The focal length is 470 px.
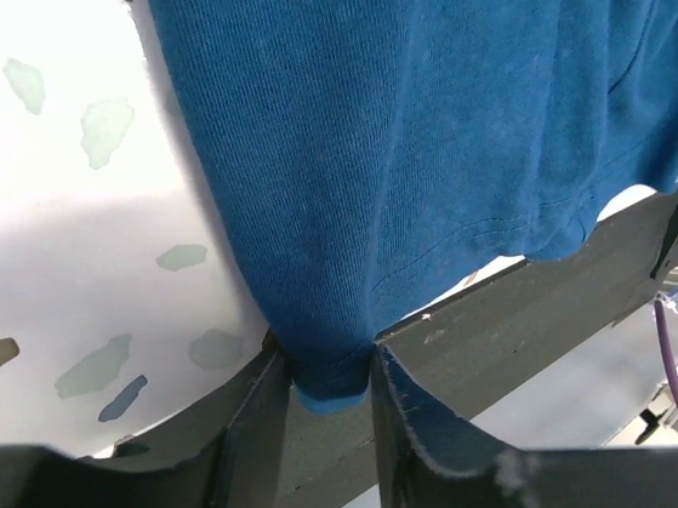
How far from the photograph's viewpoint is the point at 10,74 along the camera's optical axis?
0.250 feet

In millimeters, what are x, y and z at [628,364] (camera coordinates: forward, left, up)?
(483, -308, -117)

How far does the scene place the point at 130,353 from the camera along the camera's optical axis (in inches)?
4.61

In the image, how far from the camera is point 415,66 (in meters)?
0.109

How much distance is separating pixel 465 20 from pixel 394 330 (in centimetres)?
10.9

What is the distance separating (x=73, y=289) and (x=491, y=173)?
11.7 centimetres

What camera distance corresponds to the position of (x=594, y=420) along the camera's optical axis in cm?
54.6

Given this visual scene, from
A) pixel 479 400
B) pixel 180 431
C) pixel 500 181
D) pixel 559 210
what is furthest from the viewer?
pixel 479 400

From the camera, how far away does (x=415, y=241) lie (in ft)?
0.474

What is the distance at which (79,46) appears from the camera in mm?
79

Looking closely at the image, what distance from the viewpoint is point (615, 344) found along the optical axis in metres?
0.396

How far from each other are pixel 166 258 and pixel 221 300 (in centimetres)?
2.1

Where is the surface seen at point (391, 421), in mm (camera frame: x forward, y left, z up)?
(84, -9, -30)

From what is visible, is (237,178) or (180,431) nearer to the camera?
(180,431)

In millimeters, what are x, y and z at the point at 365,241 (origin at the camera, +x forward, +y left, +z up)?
(118, -7, 3)

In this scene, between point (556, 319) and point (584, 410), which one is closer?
point (556, 319)

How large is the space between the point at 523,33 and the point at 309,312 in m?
0.091

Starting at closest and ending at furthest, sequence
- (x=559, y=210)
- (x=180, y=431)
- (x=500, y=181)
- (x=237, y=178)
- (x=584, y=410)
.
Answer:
(x=180, y=431)
(x=237, y=178)
(x=500, y=181)
(x=559, y=210)
(x=584, y=410)

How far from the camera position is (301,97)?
96 mm

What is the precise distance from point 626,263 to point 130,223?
0.307 metres

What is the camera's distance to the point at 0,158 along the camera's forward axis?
0.081 metres

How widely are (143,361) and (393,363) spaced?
0.064m

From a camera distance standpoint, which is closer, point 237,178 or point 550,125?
point 237,178
